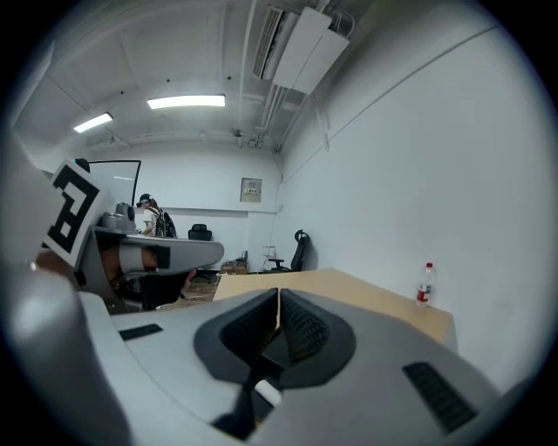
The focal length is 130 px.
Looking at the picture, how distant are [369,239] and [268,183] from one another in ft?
8.695

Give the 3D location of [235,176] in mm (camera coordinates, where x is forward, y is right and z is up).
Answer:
(2883, -1041, 1090)

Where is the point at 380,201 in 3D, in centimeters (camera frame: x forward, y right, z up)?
(79.5, 70.9, 15.2)

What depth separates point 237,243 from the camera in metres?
2.950

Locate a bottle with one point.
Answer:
(425,284)

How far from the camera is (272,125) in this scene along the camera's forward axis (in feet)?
7.522

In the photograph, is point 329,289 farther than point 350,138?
No

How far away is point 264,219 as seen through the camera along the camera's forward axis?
3.106m

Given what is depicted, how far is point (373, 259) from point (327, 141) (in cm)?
137.9

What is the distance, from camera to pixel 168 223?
1452mm

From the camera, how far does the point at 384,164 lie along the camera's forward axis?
740 mm

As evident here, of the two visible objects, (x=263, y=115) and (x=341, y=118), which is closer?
(x=341, y=118)

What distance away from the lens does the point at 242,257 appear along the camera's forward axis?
285.1 cm

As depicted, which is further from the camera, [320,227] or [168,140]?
[168,140]

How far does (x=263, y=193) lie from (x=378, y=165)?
2554mm

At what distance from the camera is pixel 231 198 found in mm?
2860

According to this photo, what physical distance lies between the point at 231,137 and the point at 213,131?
440 mm

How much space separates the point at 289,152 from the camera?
273.1cm
